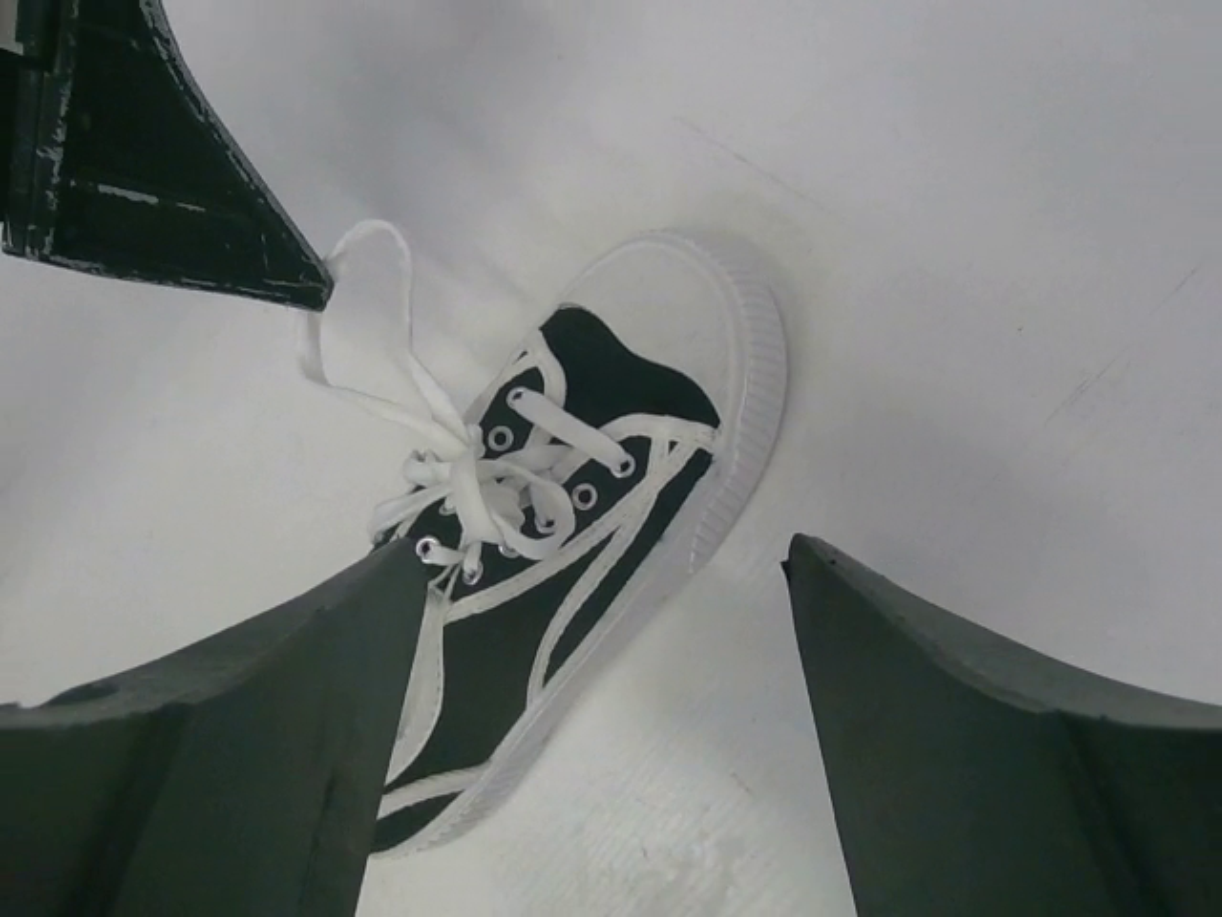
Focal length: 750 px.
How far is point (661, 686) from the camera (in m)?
0.27
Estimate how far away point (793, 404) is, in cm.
26.7
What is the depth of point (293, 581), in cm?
32.9
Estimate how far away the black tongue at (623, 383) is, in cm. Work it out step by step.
Actual size ≈ 2.8 cm
Edges: (595, 427), (642, 357)
Size in pixels = √((642 - 595)² + (427 - 357)²) = 84 px
Distance from the camera = focal length × actual size / size in pixels = 750 × 2.8 / 84 = 25.0 cm
